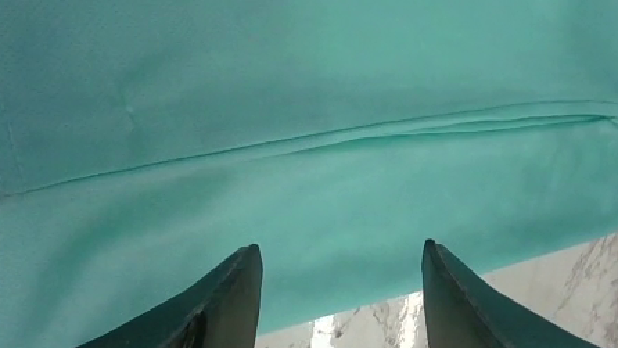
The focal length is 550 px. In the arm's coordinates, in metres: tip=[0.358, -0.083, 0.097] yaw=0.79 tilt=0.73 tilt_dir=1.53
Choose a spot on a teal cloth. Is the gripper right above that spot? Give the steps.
Teal cloth: at (334, 58)
Going straight down, the gripper lands at: (220, 161)
Gap right in the picture ≈ 0.052 m
Gap up in the picture ≈ 0.035 m
Picture right, in the arm's axes = (cos(yaw), sin(yaw)) = (cos(0.79), sin(0.79)) = (0.704, 0.710)
Picture up, in the arm's axes = (-sin(yaw), cos(yaw)) = (-0.710, 0.704)
Move = gap right × picture right + gap up × picture up = 0.052 × (0.704, 0.710) + 0.035 × (-0.710, 0.704) = (0.012, 0.062) m
New position = tip + move = (0.358, -0.083) + (0.012, 0.062) = (0.370, -0.021) m
Distance to move = √(0.012² + 0.062²) = 0.063 m
Lined up (within 0.02 m)? 0.063 ≥ 0.02, so no
